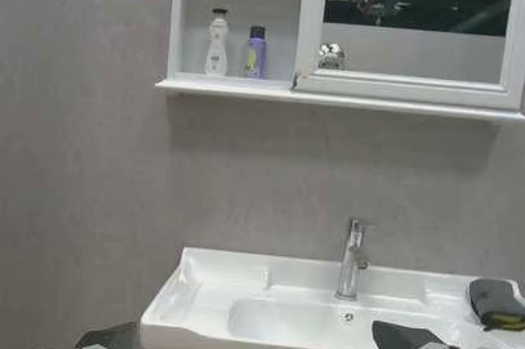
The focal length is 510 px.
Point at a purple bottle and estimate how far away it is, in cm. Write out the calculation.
Position in the image: (257, 47)
Edges: (254, 78), (257, 26)
Span in the image = sqrt((257 - 254)**2 + (78 - 26)**2) = 52 px
Real span ~ 11.2 cm
Distance from the camera = focal length * real span / span in the image = 510 * 11.2 / 52 = 109.8 cm
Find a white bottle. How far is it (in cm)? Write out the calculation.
Position in the image: (217, 54)
Edges: (216, 8), (216, 75)
Span in the image = 75 - 8 = 67 px
Real span ~ 14.2 cm
Distance from the camera = focal length * real span / span in the image = 510 * 14.2 / 67 = 108.1 cm
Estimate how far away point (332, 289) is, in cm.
116.8
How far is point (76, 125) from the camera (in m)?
1.210
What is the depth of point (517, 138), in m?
1.108
